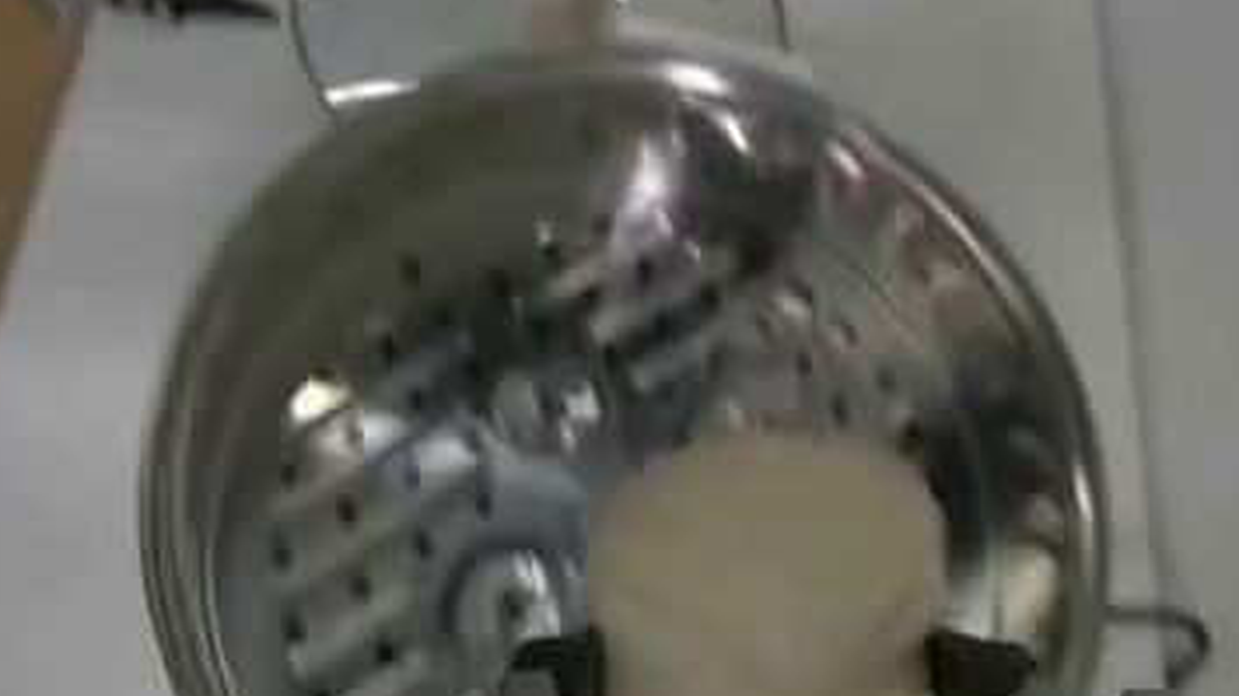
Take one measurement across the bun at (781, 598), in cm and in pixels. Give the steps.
Actual size ≈ 7.2 cm
Edges: (593, 598), (946, 598)
Apparent size = 946 - 593 = 353 px
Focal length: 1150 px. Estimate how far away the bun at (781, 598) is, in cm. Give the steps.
Depth = focal length · actual size / apparent size = 1150 · 7.2 / 353 = 23.5 cm
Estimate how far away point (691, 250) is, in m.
0.409
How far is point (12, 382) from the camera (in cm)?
53.3
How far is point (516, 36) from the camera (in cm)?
66.2
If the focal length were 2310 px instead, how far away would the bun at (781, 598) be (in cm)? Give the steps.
Depth = focal length · actual size / apparent size = 2310 · 7.2 / 353 = 47.1 cm
